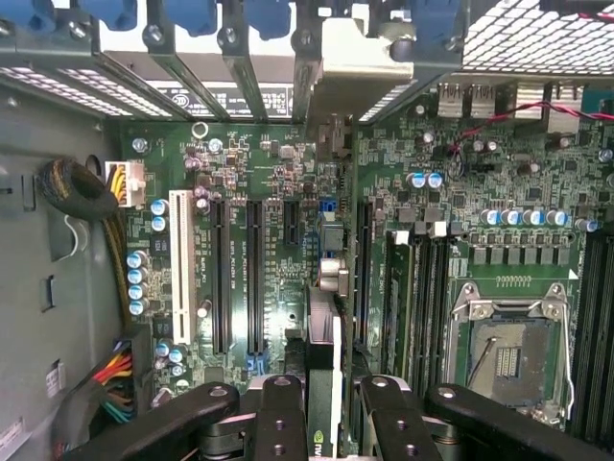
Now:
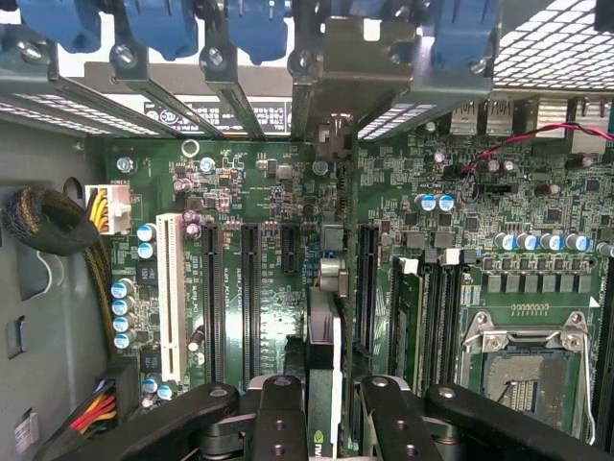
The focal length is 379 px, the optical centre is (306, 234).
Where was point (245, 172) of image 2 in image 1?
[250, 152]
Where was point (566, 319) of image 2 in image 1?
[547, 290]
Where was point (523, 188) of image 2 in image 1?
[506, 168]
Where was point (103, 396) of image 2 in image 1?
[120, 355]
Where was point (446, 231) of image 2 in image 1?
[435, 208]
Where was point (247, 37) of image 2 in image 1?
[257, 16]
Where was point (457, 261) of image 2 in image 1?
[444, 233]
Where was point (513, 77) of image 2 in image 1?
[492, 61]
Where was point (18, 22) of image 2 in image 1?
[67, 6]
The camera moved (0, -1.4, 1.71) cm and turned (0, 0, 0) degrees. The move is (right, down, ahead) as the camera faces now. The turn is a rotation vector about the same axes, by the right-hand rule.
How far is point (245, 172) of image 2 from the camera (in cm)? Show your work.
Same point in image 1: (250, 152)
Lens distortion: small
With the camera's turn undone = (250, 152) rotated by (0, 0, 0) degrees = (250, 152)
Parallax in y = 152 - 172 = -20 px
Pixels from centre = 152 - 234 = -82 px
Depth = (focal length * move down - pixels from centre * move ahead) / parallax = (379 * (-1.4) - (-82) * 1.71) / (-20) = (-530.6 - (-140.22)) / (-20) = -390.38 / (-20) = 19.5 cm
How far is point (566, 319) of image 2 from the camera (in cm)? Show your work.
Same point in image 1: (547, 290)
Lens distortion: small
With the camera's turn undone = (547, 290) rotated by (0, 0, 0) degrees = (547, 290)
Parallax in y = 290 - 319 = -29 px
Pixels from centre = 290 - 234 = 56 px
Depth = (focal length * move down - pixels from centre * move ahead) / parallax = (379 * (-1.4) - 56 * 1.71) / (-29) = (-530.6 - 95.76) / (-29) = -626.36 / (-29) = 21.6 cm
